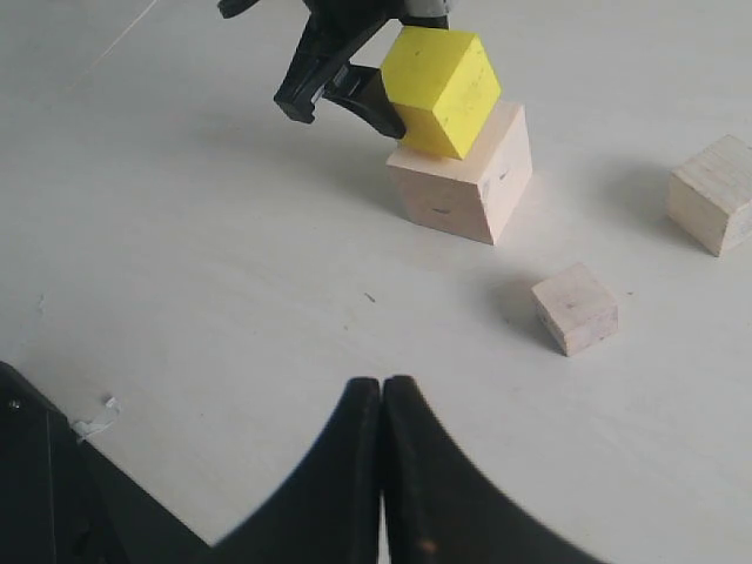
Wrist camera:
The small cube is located 29 cm from the end effector's fingertips.
